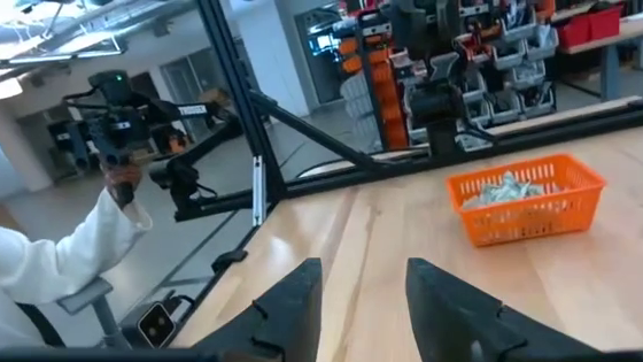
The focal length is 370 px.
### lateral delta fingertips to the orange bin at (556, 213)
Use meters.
right 0.23 meters

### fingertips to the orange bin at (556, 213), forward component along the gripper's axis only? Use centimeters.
28 centimeters

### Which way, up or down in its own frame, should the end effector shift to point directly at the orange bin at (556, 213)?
down

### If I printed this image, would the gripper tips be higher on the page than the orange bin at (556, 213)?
no

